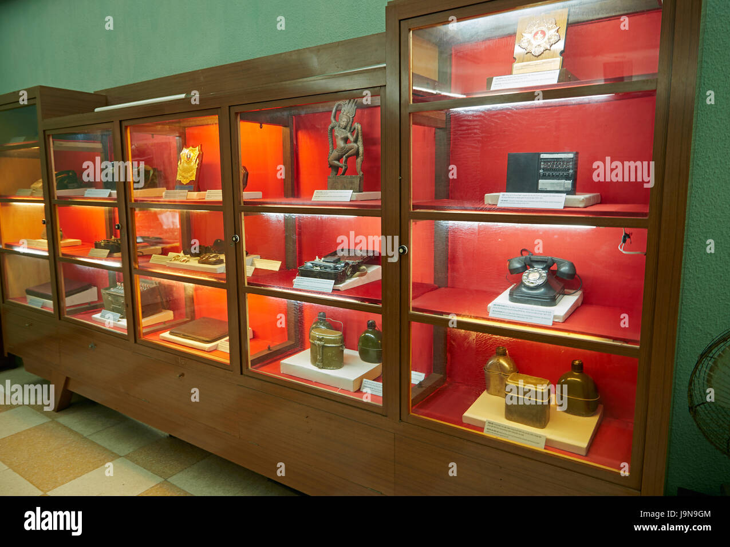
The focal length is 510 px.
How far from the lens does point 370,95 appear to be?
6.59 ft

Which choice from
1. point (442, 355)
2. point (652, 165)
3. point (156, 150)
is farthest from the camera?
point (156, 150)

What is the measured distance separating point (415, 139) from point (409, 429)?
115cm

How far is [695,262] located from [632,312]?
466 mm

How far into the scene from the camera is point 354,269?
233 cm

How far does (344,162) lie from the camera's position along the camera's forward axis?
7.68 feet

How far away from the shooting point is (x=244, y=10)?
311 centimetres

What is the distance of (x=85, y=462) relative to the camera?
10.0 feet

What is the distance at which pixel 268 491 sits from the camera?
108 inches

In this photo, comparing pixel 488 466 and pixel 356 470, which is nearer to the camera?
pixel 488 466

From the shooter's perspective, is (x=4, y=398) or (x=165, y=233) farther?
(x=4, y=398)

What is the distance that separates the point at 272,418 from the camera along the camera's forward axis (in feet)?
8.24

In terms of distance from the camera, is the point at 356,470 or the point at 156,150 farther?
the point at 156,150

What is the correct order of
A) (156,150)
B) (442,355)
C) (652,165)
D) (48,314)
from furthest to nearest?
(48,314) > (156,150) > (442,355) > (652,165)

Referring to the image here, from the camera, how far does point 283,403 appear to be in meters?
2.46

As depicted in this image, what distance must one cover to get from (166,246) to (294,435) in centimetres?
150

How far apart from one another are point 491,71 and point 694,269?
1109 millimetres

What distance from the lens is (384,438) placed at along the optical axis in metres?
2.14

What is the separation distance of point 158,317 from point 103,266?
1.70 feet

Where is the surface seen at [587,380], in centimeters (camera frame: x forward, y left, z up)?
(196, -86, -41)

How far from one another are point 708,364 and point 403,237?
1.20m

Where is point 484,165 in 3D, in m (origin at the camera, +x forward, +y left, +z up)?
(2.13, -0.50, 0.45)

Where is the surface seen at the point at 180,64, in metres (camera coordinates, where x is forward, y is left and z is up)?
(3.50, 1.26, 1.43)
